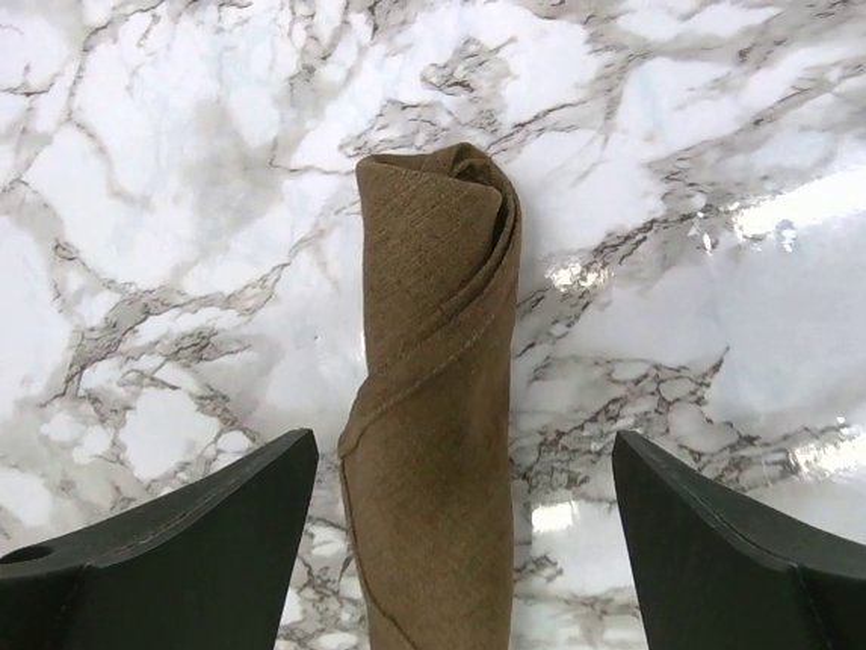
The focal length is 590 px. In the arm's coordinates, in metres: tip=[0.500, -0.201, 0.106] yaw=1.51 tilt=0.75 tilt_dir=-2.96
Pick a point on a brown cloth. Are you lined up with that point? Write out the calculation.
Brown cloth: at (425, 437)
Going straight down, the gripper lands at: (519, 388)
Gap right in the image ≈ -0.023 m
Gap up in the image ≈ -0.009 m
Image right, in the arm's axes = (cos(yaw), sin(yaw)) = (cos(1.51), sin(1.51)) = (0.061, 0.998)
Image up, in the arm's axes = (-sin(yaw), cos(yaw)) = (-0.998, 0.061)
Move = gap right × image right + gap up × image up = -0.023 × (0.061, 0.998) + (-0.009) × (-0.998, 0.061) = (0.008, -0.024) m
New position = tip + move = (0.500, -0.201) + (0.008, -0.024) = (0.508, -0.225) m
Distance to move = √(0.008² + (-0.024)²) = 0.025 m
Lined up (within 0.02 m)? 0.025 ≥ 0.02, so no
